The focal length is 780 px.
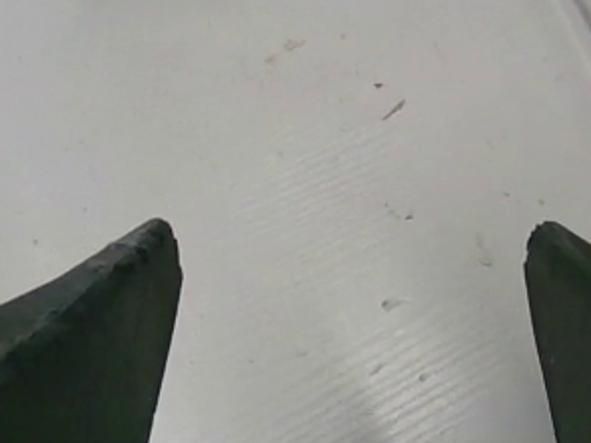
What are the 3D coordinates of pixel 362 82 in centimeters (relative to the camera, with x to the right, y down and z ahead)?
(3.5, -7.2, 39.5)

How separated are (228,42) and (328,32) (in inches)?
2.15

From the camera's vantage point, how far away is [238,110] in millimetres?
404

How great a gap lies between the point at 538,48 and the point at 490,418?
182mm

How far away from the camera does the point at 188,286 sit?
0.382 metres

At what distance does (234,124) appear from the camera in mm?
402

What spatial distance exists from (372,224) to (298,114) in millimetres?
71

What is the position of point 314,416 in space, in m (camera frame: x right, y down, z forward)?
(0.009, 0.085, 0.352)

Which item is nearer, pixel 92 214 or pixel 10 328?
pixel 10 328

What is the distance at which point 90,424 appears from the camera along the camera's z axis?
0.358 feet

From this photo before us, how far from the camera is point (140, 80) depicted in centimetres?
42.1

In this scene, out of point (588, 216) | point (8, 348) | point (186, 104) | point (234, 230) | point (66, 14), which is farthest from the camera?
point (66, 14)

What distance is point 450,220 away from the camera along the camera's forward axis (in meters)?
0.365

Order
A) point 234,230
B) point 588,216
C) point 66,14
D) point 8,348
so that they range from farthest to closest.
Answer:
point 66,14, point 234,230, point 588,216, point 8,348

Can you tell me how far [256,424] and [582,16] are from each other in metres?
0.255

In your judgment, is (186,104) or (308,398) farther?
(186,104)

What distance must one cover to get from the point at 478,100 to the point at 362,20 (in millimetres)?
77

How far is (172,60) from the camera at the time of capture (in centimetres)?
42.2

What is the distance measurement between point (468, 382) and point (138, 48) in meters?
0.246

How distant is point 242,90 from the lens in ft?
1.337

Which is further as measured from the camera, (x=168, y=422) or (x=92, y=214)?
(x=92, y=214)

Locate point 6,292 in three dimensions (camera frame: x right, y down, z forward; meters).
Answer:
(-0.141, 0.034, 0.400)

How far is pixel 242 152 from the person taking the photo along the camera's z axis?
39.7cm
